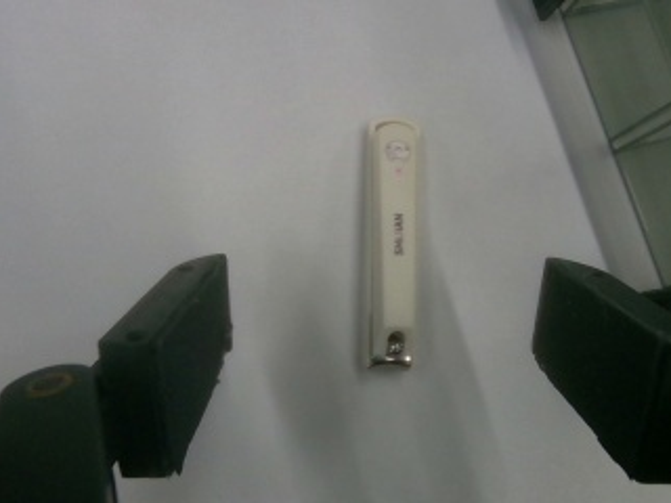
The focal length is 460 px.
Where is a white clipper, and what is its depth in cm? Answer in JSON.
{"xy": [395, 139], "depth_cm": 13.0}
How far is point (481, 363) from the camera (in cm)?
13.0
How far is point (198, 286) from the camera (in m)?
0.081
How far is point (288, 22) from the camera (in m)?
0.140
